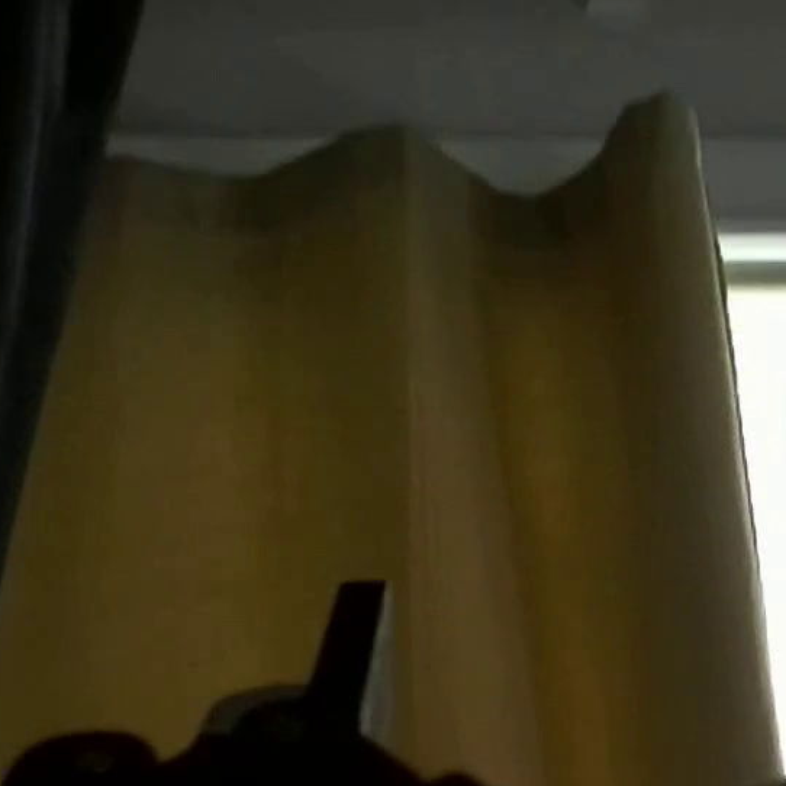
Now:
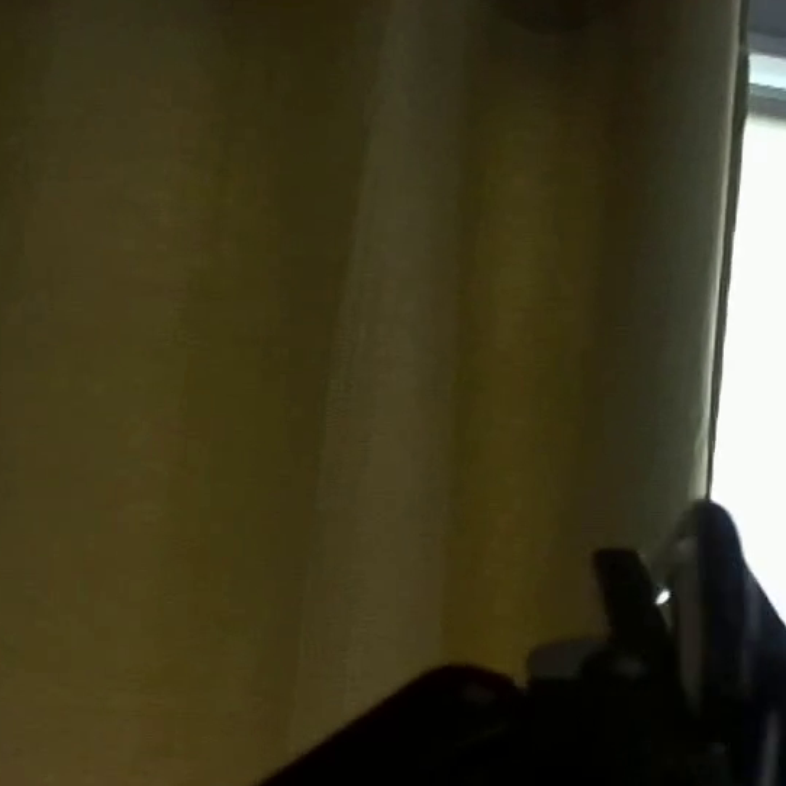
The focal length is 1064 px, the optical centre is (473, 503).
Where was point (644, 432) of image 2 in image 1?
[701, 586]
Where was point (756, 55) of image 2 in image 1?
[726, 236]
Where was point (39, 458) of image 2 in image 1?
[152, 703]
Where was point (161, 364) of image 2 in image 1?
[250, 597]
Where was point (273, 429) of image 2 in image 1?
hidden
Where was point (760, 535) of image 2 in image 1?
out of view
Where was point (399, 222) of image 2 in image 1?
[445, 435]
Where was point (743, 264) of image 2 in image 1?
[747, 415]
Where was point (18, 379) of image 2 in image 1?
[123, 632]
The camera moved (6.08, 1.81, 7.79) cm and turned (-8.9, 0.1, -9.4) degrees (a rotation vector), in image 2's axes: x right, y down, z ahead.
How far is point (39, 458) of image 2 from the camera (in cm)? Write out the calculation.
Same point in image 1: (152, 703)
Lens distortion: small
Without the rotation = (152, 703) rotated by (8.9, -0.1, 9.4) degrees = (140, 482)
Disparity in x = 140 - 39 = 101 px
Pixels from centre = 140 - 473 = -333 px
Depth = (focal length · move right - pixels from centre · move ahead) / disparity = (1064 · 6.08 - (-333) · 7.79) / 101 = (6469.12 - (-2594.07)) / 101 = 9063.19 / 101 = 89.7 cm
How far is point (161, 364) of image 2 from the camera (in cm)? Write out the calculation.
Same point in image 1: (250, 597)
Lens distortion: small
Without the rotation = (250, 597) rotated by (8.9, -0.1, 9.4) degrees = (249, 394)
Disparity in x = 249 - 161 = 88 px
Pixels from centre = 249 - 473 = -224 px
Depth = (focal length · move right - pixels from centre · move ahead) / disparity = (1064 · 6.08 - (-224) · 7.79) / 88 = (6469.12 - (-1744.96)) / 88 = 8214.08 / 88 = 93.3 cm
